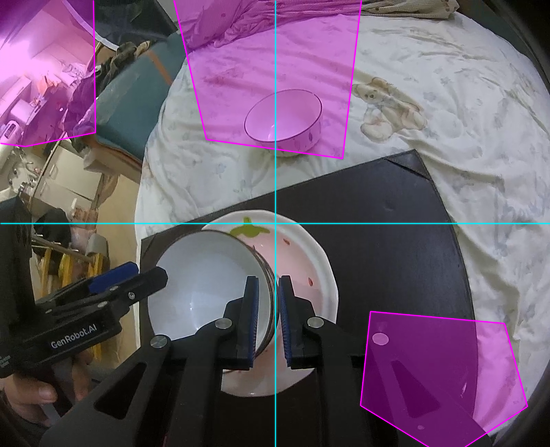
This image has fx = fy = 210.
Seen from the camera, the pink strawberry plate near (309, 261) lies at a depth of 0.193 metres.
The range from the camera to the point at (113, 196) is 1.658 metres.
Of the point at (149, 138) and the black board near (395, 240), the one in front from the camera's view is the black board near (395, 240).
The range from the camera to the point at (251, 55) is 0.479 metres.
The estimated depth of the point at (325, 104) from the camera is 0.299 metres.
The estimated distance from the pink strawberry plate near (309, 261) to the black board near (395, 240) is 0.099 metres.
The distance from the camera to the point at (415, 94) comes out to 0.217 metres.
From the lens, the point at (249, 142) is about 0.338 metres away.
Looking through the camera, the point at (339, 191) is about 0.244 metres away.
